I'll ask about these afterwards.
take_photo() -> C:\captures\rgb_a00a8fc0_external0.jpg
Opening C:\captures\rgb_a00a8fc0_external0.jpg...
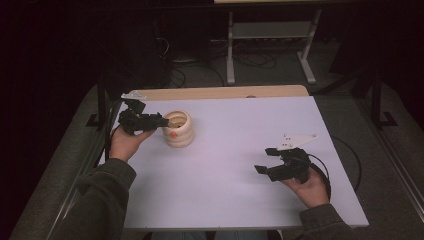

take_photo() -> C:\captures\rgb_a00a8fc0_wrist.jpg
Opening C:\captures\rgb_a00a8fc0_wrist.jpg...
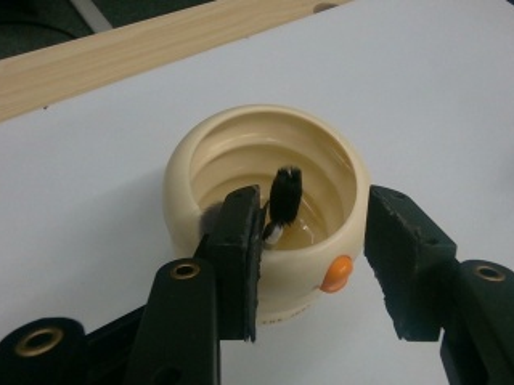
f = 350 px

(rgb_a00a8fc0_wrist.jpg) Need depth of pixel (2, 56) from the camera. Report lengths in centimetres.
128.3 centimeters
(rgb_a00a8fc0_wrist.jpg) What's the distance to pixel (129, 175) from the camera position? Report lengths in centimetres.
26.5 centimeters
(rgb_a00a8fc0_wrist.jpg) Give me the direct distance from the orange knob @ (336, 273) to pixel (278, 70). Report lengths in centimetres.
25.3 centimeters
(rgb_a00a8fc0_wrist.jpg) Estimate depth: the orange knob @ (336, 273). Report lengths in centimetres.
14.5 centimeters
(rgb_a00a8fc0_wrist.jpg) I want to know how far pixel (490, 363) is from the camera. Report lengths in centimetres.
5.1 centimeters
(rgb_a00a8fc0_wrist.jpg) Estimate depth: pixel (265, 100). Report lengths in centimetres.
32.1 centimeters
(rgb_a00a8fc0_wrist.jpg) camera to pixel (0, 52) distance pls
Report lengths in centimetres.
129.0 centimeters
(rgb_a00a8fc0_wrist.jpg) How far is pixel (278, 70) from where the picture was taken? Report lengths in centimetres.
34.4 centimeters
